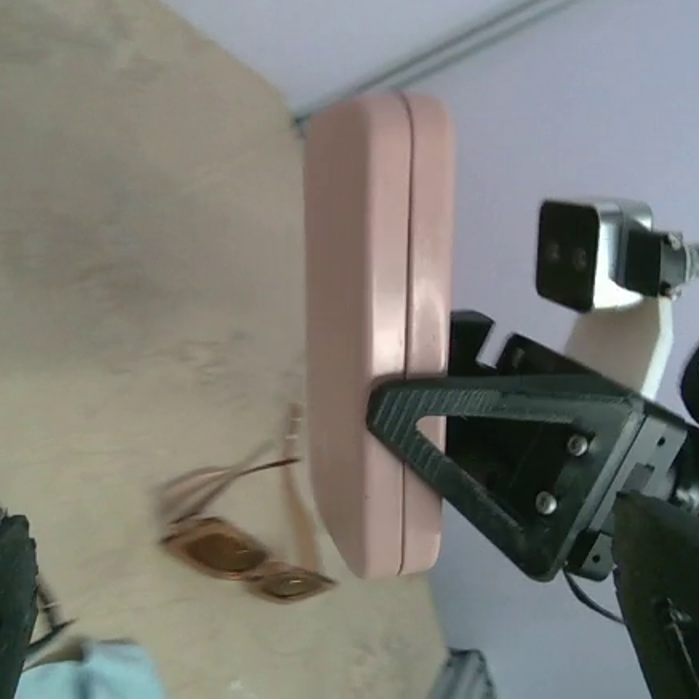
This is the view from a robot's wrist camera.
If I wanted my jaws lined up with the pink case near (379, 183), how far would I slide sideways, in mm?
Right by 18 millimeters.
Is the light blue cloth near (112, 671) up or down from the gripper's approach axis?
Down.
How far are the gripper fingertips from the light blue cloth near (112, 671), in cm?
~27.4 centimeters.
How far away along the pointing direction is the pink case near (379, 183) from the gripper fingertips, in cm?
~10.9 centimeters.
